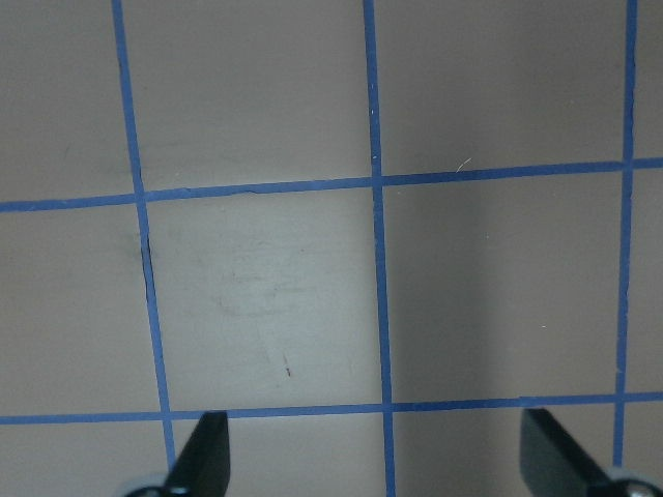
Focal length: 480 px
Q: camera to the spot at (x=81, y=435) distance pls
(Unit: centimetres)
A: I'd say 53cm.
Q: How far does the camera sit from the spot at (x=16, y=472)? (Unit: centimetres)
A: The spot at (x=16, y=472) sits about 54cm away.
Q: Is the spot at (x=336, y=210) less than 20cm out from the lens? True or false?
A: False
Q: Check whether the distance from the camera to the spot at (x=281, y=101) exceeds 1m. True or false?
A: False
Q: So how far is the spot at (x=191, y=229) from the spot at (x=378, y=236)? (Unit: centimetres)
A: Best guess: 19cm.
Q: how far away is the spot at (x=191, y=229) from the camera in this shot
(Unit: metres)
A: That's 0.49m.
